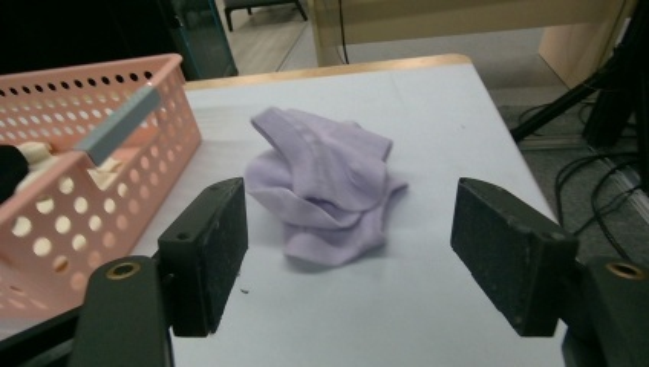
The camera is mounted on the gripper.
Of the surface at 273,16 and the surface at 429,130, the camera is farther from the surface at 273,16.
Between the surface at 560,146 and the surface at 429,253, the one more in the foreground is the surface at 429,253.
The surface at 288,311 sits 0.180 meters from the camera.
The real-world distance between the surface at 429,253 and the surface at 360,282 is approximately 0.044 meters.
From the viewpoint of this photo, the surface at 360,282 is 0.186 meters away.
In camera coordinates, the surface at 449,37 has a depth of 2.170 meters.
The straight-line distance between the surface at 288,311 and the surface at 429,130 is 0.189 meters.
